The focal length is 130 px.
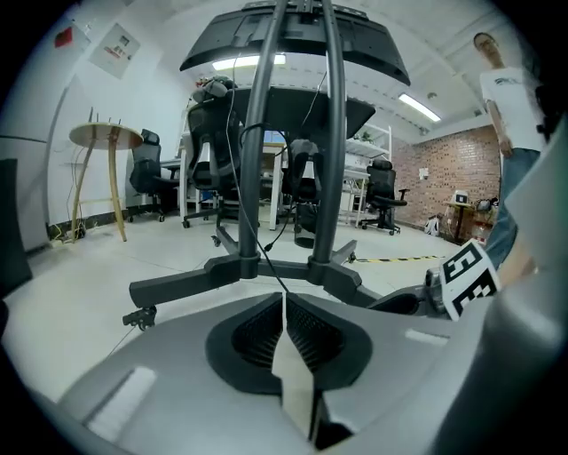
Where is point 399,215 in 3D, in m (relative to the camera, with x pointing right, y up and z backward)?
(3.425, 0.350, -3.151)

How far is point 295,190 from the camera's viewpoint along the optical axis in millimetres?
1126

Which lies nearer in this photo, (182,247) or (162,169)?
(182,247)

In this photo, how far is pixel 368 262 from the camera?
26.53 inches

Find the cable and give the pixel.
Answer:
[269, 248]

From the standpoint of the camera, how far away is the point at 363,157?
222.6cm

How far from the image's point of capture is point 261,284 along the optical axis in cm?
43.1

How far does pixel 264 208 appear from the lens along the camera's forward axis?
5.062ft

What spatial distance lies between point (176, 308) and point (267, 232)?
0.91 meters

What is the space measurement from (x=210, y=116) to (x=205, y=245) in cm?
99.3

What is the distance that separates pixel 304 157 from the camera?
1090mm

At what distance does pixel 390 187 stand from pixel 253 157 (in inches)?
92.24

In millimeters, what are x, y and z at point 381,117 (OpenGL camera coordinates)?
(2443, 2717, -2282)

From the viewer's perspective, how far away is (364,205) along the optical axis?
2.18m

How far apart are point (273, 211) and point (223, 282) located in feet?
3.04

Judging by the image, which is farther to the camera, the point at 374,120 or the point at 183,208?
the point at 374,120

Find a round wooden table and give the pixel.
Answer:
(106, 138)

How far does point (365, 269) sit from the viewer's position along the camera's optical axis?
0.59m

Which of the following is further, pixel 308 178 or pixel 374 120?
pixel 374 120
